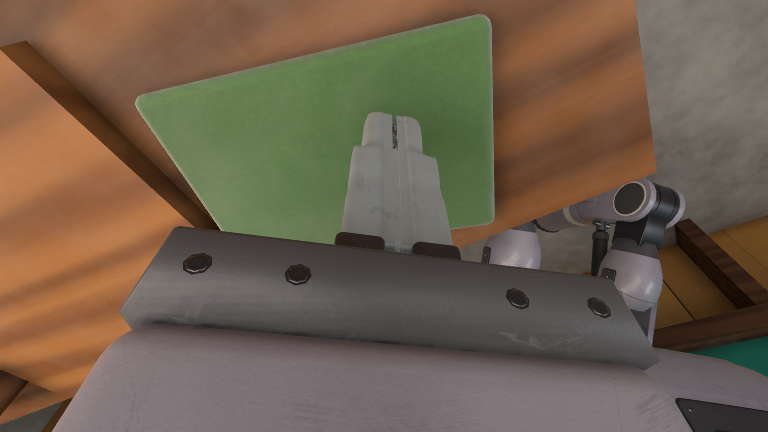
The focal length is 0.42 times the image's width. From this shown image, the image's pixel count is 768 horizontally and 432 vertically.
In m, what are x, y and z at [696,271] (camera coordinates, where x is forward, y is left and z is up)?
(1.272, -1.190, -0.211)

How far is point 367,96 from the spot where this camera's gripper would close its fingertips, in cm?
3.0

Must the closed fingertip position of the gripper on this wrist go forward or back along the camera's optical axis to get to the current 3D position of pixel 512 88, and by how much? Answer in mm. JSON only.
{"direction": "forward", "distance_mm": 20}

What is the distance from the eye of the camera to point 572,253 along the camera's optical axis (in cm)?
143.0

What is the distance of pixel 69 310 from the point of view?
0.28 meters

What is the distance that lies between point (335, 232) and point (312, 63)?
0.10 meters

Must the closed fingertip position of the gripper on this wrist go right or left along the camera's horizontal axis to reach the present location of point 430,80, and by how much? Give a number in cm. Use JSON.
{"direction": "right", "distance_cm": 2.0}

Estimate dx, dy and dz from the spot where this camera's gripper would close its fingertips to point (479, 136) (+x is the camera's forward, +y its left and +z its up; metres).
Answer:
(0.024, -0.048, 0.009)

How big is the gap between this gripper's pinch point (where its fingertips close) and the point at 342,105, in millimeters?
35

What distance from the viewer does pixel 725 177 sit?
1.18 m

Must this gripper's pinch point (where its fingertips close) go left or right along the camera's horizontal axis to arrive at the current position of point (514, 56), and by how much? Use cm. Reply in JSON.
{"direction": "right", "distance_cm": 6.1}

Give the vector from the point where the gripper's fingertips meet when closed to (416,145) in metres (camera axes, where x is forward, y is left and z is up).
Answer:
(-0.025, -0.010, -0.007)

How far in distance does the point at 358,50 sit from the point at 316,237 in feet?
0.39

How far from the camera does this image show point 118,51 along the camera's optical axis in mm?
164

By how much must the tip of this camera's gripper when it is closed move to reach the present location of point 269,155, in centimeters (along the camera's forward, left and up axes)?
(3.4, 6.5, 0.1)

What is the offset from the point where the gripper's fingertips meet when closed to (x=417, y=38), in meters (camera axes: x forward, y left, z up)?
(-0.003, -0.013, 0.045)

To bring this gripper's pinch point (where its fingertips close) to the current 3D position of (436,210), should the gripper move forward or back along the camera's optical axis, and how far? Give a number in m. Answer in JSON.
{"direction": "back", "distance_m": 0.052}

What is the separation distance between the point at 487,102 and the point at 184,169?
0.17m

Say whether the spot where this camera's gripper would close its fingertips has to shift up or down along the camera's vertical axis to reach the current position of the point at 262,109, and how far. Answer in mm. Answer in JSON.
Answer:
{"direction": "up", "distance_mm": 21}

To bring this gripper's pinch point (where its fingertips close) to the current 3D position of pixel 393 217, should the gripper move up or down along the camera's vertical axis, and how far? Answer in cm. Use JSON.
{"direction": "down", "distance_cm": 3.3}
